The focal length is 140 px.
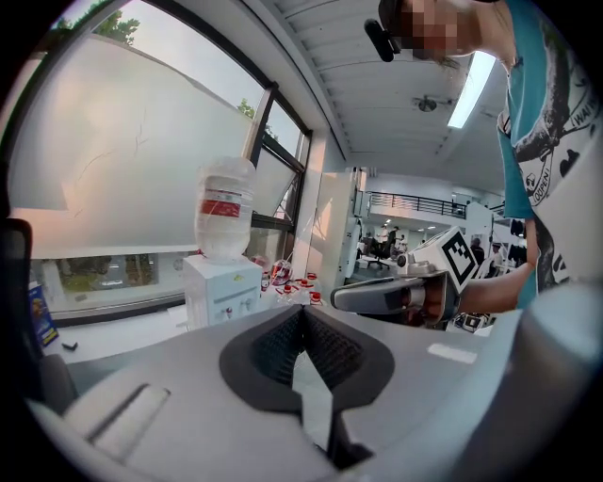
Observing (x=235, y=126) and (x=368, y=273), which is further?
(x=368, y=273)

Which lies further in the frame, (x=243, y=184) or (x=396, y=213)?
(x=396, y=213)

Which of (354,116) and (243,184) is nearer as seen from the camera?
(243,184)

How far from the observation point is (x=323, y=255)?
177.6cm

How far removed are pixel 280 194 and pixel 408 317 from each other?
6.013ft

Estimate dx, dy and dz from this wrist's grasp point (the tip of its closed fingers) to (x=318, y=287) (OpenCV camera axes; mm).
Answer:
(187, 557, 1614)

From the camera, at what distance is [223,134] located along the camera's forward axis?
0.89 m

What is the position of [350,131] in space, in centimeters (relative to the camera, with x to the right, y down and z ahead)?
(82.7, -188.0, 206.0)

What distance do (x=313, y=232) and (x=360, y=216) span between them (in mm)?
920

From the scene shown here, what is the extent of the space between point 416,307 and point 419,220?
256.27 inches

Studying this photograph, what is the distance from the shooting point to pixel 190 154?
0.73 metres

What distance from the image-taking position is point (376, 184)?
531.6 centimetres

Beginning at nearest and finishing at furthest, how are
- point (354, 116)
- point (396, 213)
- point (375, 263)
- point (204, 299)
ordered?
point (204, 299) → point (354, 116) → point (375, 263) → point (396, 213)

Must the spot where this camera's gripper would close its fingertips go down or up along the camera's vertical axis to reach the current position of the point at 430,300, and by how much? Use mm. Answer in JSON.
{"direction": "down", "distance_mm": 23}

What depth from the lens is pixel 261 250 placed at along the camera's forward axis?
193.3 centimetres

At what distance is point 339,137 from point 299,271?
2.30m

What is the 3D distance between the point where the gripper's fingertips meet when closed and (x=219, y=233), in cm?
53.6

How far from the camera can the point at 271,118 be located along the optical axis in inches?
51.80

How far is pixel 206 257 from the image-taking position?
54.9 cm

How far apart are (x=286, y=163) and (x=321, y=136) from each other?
0.78m

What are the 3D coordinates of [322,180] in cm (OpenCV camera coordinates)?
(25.6, -78.1, 179.4)

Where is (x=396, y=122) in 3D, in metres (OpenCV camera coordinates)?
(1.394, -1.752, 1.551)

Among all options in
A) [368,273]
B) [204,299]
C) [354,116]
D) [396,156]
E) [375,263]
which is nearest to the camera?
[204,299]

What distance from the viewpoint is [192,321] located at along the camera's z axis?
55.1 centimetres

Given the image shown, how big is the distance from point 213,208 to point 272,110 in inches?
61.91

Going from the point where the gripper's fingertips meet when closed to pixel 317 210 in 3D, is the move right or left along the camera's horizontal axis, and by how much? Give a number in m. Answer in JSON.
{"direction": "right", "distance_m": 0.182}

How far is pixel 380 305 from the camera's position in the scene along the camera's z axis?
14.0 centimetres
